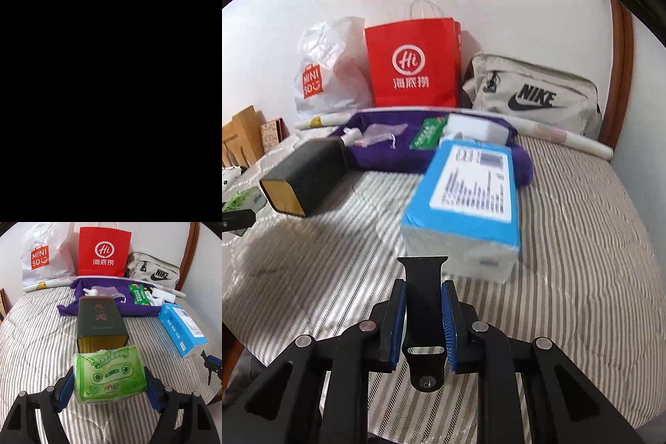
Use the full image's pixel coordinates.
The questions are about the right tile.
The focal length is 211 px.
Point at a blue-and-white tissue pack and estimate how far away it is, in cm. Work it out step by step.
Pixel: (471, 195)
Edge pixels: (409, 199), (519, 217)
Apparent size = sqrt((519 - 409)^2 + (217 - 199)^2) = 111 px
Real size: about 8.8 cm
Depth = focal length * real size / apparent size = 211 * 8.8 / 111 = 16.7 cm
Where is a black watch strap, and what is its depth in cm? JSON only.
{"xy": [425, 301], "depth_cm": 12.0}
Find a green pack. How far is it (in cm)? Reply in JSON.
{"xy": [246, 200], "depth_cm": 15.8}
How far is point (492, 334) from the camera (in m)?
0.073
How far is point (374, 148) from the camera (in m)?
0.287
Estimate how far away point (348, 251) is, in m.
0.211
